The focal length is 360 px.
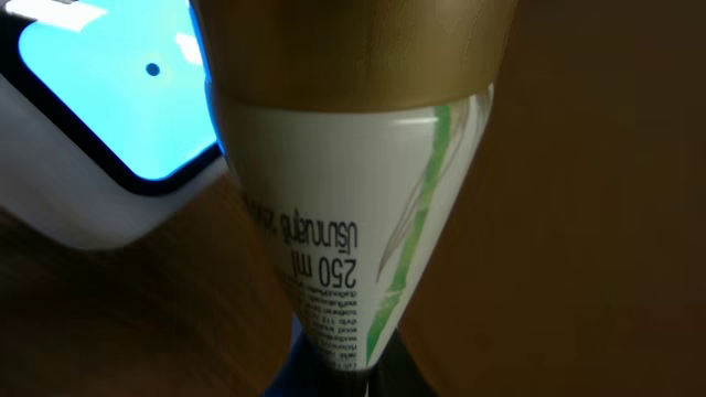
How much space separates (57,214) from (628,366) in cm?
43.2

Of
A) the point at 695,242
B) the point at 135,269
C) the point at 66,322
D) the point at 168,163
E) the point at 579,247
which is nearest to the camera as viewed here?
the point at 168,163

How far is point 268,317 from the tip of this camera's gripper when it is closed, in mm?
185

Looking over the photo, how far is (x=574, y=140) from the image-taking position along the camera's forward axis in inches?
8.18

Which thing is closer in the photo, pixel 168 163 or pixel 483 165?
pixel 168 163

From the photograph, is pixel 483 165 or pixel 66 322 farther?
pixel 483 165

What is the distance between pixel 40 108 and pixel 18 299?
3.76 inches

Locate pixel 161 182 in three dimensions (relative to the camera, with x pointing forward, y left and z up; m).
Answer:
(0.145, 0.076, 0.006)

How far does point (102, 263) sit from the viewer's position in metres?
0.180

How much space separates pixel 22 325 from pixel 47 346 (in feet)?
0.049

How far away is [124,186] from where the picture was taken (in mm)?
136

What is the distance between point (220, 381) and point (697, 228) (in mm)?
308

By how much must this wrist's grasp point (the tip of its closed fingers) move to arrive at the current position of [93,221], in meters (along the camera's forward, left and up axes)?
(0.047, 0.102, 0.025)

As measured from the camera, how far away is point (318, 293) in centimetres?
6.1

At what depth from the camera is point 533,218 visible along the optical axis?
0.261 metres

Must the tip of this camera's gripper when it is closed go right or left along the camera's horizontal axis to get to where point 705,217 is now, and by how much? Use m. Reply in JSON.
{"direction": "right", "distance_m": 0.203}

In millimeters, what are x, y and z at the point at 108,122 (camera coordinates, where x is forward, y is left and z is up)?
(134, 91, 28)

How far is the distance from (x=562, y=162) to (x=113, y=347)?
277 millimetres

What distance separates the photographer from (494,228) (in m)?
0.286

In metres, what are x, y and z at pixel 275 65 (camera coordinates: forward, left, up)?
(0.050, 0.010, 0.018)

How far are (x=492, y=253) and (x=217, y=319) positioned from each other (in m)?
0.223

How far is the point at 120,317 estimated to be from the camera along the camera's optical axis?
18.8cm

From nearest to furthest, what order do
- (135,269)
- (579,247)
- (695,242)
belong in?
1. (135,269)
2. (695,242)
3. (579,247)

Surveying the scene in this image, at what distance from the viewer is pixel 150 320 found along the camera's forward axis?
199mm

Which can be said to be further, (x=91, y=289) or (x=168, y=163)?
(x=91, y=289)

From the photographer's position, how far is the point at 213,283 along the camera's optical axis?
0.228 m

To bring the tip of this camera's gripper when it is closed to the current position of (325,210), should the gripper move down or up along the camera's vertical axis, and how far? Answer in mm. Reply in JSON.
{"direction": "up", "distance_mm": 33}
